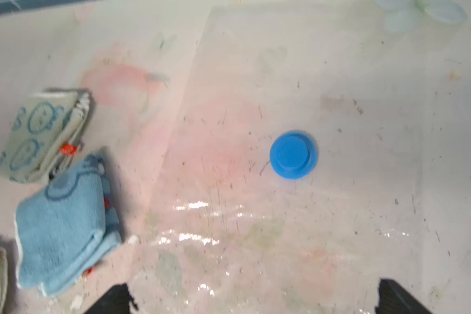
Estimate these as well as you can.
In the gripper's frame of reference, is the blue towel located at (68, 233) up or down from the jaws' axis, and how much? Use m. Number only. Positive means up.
-0.165

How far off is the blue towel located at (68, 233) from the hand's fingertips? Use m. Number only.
0.341

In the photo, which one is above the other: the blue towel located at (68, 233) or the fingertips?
the blue towel located at (68, 233)

